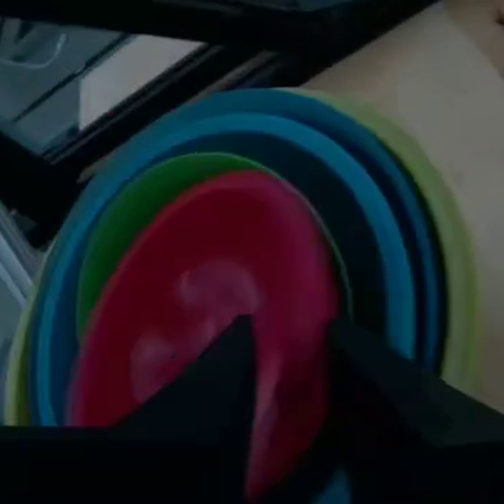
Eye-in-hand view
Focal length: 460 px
How far laterally do the gripper fingers have to travel to be aligned with the large yellow-green bowl at (462, 286)? In inches, please.
Right by 1.8 inches
Quick one: gripper-relative move to the bright blue bowl at (270, 140), all three components? In inches, please.
Left by 0.1 inches; up by 1.4 inches; forward by 2.7 inches
How far ahead, along the approach direction, is the large yellow-green bowl at (462, 286) from the gripper fingers? In inches, please.
Approximately 0.4 inches
